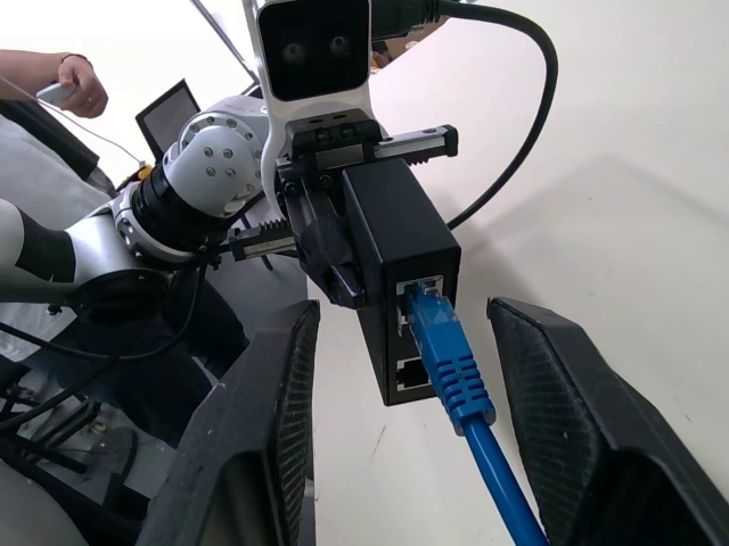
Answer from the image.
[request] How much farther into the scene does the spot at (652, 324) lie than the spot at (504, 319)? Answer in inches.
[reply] The difference in camera distance, the spot at (652, 324) minus the spot at (504, 319), is 3.4 inches.
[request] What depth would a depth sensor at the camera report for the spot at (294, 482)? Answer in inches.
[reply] The spot at (294, 482) sits 2.8 inches from the camera.
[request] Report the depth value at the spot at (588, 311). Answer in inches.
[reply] In this image, the depth of the spot at (588, 311) is roughly 8.4 inches.
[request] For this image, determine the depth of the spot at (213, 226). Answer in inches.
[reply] The camera is separated from the spot at (213, 226) by 12.1 inches.
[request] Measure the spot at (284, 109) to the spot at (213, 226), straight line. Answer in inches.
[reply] The vector from the spot at (284, 109) to the spot at (213, 226) has a length of 5.5 inches.
